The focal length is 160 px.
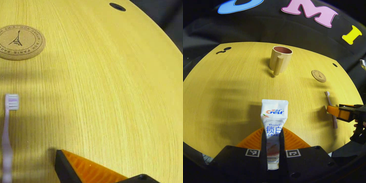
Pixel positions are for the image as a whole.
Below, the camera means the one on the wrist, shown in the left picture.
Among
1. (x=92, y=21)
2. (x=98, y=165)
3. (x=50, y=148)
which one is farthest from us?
(x=92, y=21)

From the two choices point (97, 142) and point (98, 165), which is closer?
point (98, 165)

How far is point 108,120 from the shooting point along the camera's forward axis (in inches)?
8.37

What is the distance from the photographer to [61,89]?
0.208m

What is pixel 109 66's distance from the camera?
269 mm

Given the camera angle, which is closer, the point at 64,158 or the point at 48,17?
the point at 64,158

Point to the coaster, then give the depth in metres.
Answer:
(17, 43), 0.221 metres

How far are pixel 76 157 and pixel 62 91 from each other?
0.102 meters

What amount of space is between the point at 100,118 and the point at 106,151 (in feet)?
0.163

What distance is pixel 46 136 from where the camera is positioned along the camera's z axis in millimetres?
168

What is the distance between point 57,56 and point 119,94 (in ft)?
0.386

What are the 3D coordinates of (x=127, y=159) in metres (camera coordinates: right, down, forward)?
(0.061, 0.099, 0.197)

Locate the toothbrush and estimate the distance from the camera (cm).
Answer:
(7, 160), 13.3 cm

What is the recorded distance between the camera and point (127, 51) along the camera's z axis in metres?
0.317

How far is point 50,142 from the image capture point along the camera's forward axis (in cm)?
16.7

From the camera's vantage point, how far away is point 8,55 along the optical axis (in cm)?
20.2

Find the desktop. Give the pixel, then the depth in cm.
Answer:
[136, 102], 25.1 cm

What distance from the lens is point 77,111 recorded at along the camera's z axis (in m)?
0.201

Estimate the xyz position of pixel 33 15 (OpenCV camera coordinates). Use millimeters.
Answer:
(-106, -183, 285)

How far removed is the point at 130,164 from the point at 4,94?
20.1 centimetres
